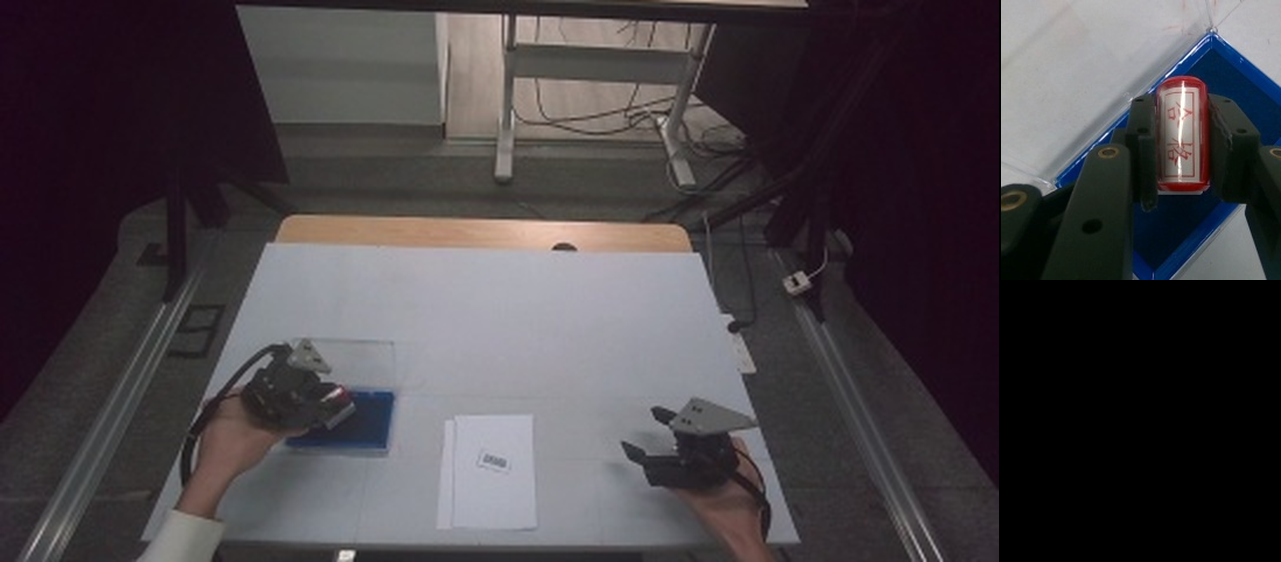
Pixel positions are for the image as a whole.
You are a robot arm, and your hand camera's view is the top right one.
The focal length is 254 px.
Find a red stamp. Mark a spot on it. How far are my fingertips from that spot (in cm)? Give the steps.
Where the fingertips would meet: at (1174, 129), depth ≈ 10.8 cm
Red stamp: at (1182, 136), depth ≈ 10.2 cm
Ahead = object depth - fingertip depth = 10.2 - 10.8 = -0.6 cm
Right of the fingertips ≈ 0.3 cm
Down from the fingertips ≈ 0.3 cm
Distance = √(ahead² + right² + down²) = √((-0.6)² + 0.3² + 0.3²) = 0.7 cm
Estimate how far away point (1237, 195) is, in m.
0.091
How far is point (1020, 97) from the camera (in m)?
0.172
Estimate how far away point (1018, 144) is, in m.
0.166
